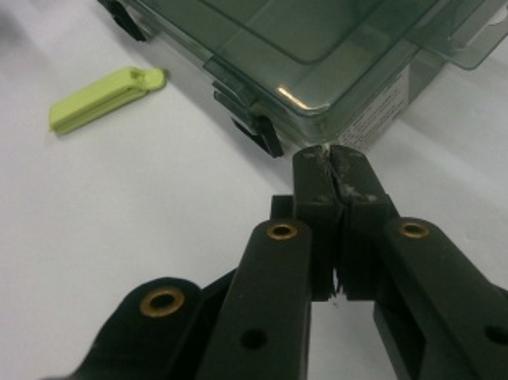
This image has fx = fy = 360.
Is the strip of image to the left of the yellow-green plastic clip at <126, 83> wider than the strip to its right? Answer in JSON.
Answer:
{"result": "no"}
After a horizontal flip (left swapped with right), which half of the image would the yellow-green plastic clip at <126, 83> be in, left or right? Answer in JSON.
Answer:
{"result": "right"}
